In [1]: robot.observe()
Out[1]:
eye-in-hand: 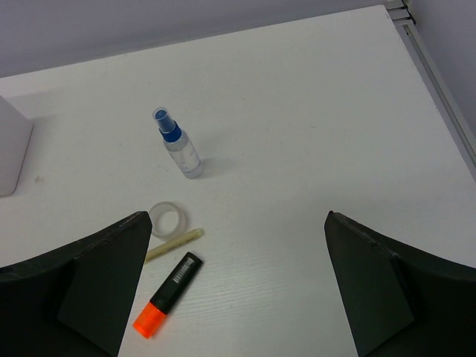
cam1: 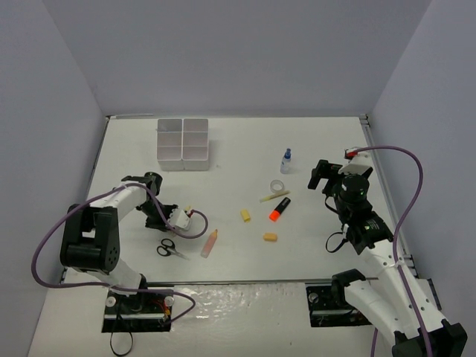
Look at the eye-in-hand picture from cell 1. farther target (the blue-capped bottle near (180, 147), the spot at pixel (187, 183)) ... The spot at pixel (187, 183).
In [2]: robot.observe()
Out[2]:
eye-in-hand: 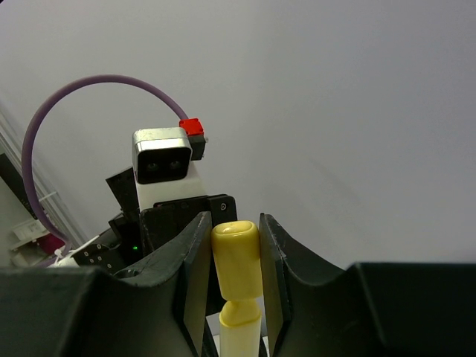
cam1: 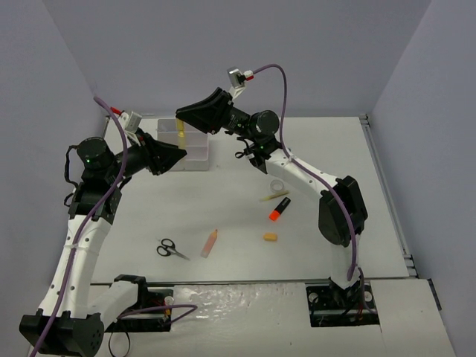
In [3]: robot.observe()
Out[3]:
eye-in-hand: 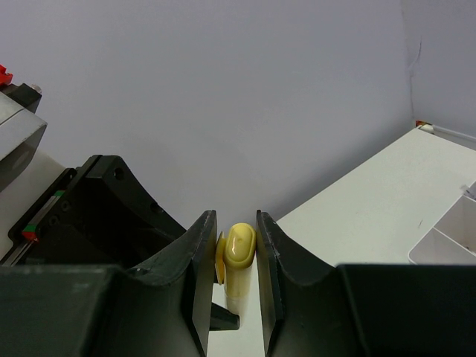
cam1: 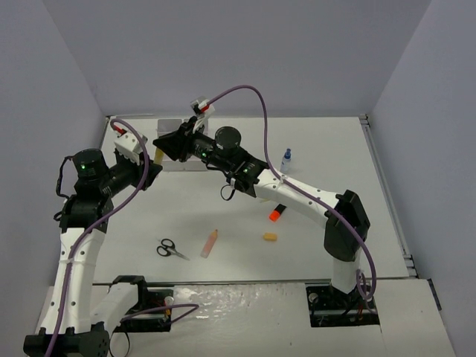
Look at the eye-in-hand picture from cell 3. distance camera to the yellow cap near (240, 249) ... 5 in.
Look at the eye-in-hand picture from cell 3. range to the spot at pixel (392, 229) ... 20 in.
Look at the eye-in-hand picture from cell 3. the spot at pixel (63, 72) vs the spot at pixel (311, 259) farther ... The spot at pixel (63, 72).
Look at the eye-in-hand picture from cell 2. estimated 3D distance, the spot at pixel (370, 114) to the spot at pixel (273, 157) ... 7 in.
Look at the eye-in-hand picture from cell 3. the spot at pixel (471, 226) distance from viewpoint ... 15 in.
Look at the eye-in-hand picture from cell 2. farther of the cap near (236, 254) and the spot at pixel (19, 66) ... The spot at pixel (19, 66).
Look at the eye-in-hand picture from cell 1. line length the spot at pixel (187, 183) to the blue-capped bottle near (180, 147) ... 3 in.
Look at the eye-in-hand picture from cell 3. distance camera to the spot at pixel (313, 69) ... 21 in.
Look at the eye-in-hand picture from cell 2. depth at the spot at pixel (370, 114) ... 21 in.
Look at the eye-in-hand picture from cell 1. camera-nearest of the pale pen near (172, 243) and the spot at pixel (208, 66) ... The pale pen near (172, 243).
